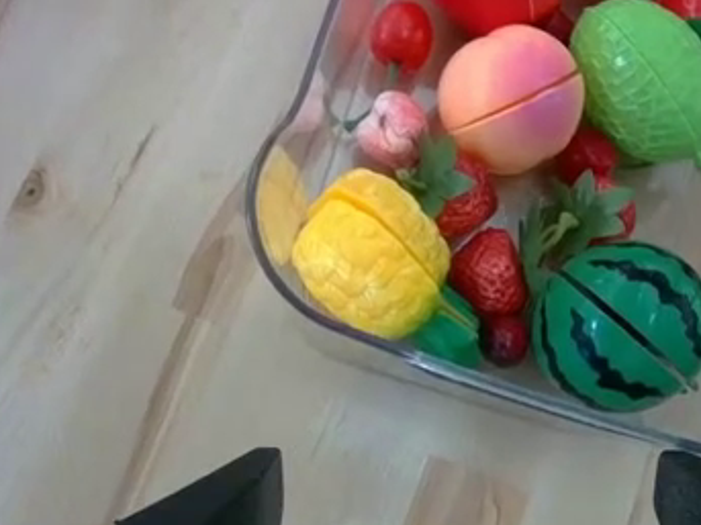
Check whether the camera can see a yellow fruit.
yes
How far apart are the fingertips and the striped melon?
It's 13.0 cm.
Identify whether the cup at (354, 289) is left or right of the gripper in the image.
I can't see the cup here.
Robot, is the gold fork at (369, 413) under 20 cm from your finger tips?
I'd need a view that shows the gold fork, and this one doesn't.
